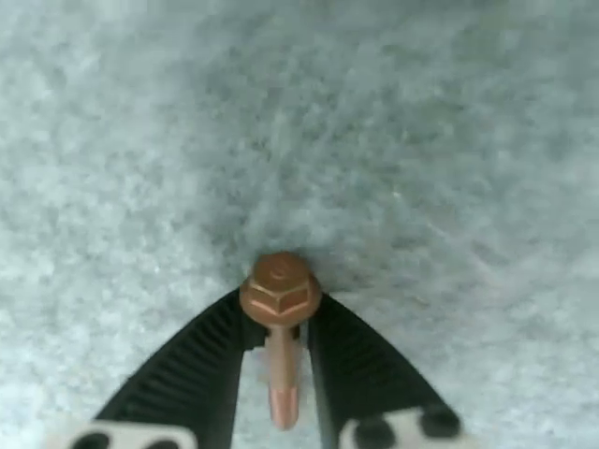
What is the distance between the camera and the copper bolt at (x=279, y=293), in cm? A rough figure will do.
~11 centimeters
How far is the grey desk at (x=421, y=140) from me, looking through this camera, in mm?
~93 millimeters
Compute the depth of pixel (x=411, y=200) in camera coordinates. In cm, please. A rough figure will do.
~10 centimeters
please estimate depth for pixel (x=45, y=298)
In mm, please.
~125 millimeters
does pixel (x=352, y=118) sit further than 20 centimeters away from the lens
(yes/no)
no
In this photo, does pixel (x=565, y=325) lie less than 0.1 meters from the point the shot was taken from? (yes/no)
no
